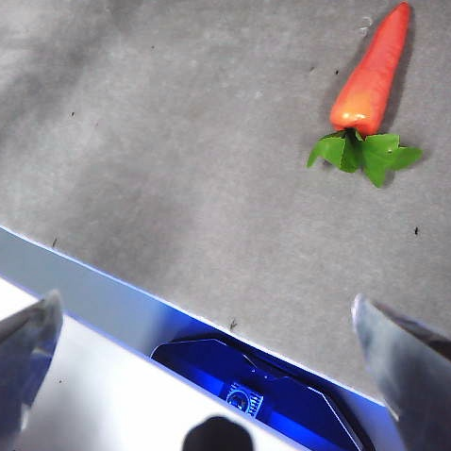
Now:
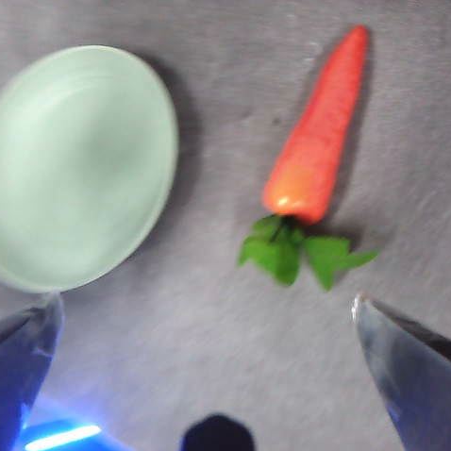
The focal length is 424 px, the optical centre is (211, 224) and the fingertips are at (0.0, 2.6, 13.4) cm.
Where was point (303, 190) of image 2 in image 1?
[363, 107]
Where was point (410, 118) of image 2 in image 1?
[444, 67]
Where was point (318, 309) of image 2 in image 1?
[369, 205]
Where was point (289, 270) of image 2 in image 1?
[349, 167]
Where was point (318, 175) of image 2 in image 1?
[374, 96]
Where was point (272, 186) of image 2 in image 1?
[336, 109]
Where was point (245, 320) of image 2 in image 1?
[309, 216]
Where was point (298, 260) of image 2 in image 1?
[356, 163]
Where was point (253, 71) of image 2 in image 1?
[318, 37]
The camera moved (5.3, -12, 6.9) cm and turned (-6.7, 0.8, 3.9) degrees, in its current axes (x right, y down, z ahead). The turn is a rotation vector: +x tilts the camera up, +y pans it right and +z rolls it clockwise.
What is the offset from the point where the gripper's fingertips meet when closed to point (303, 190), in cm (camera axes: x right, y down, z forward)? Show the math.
In image 1: (363, 107)
Lens distortion: small
Corrected for the turn = (363, 107) rotated by (6.7, -0.8, -3.9) degrees = (352, 42)
Shift in y = 42 - 190 = -148 px
Pixels from centre = 42 - 224 = -182 px
Depth = (focal length · move down - pixels from centre · move ahead) / shift = (424 · (-12) - (-182) · 6.9) / (-148) = (-5088 - (-1255.8)) / (-148) = -3832.2 / (-148) = 25.9 cm
Right of the camera = (x - centre x) · depth / focal length = (303 - 211) · 25.9 / 424 = 5.6 cm
Down from the camera = (y - centre y) · depth / focal length = (190 - 224) · 25.9 / 424 = -2.1 cm
From the fingertips = (right, down, depth) - fingertips = (5.6, -2.1, 25.9) - (0.0, 2.6, 13.4) = (5.6, -4.7, 12.5) cm
Between the fingers? no
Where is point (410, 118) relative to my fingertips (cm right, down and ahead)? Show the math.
In image 1: (444, 67)
Lens distortion: small
Corrected for the turn = (444, 67) rotated by (6.7, -0.8, -3.9) degrees = (435, -7)
Shift in y = -7 - 118 = -125 px
Pixels from centre = -7 - 224 = -231 px
Depth = (focal length · move down - pixels from centre · move ahead) / shift = (424 · (-12) - (-231) · 6.9) / (-125) = (-5088 - (-1593.9)) / (-125) = -3494.1 / (-125) = 28.0 cm
Right of the camera = (x - centre x) · depth / focal length = (410 - 211) · 28.0 / 424 = 13.1 cm
Down from the camera = (y - centre y) · depth / focal length = (118 - 224) · 28.0 / 424 = -7.0 cm
From the fingertips = (right, down, depth) - fingertips = (13.1, -7.0, 28.0) - (0.0, 2.6, 13.4) = (13.1, -9.6, 14.6) cm
Between the fingers? no
